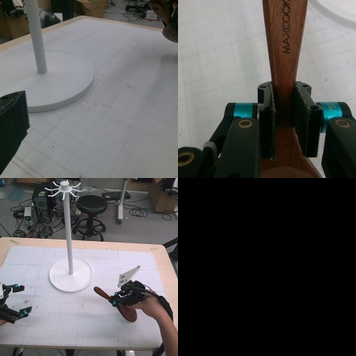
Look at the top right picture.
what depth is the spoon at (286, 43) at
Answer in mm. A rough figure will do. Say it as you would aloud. Eighty-three millimetres
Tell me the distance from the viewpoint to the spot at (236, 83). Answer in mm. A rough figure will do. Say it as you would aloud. Two hundred thirteen millimetres
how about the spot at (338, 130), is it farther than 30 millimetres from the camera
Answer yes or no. Yes
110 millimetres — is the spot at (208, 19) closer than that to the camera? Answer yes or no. No
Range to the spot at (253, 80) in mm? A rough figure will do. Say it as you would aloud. Two hundred twelve millimetres
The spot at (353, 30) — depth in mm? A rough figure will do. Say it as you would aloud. Two hundred nineteen millimetres
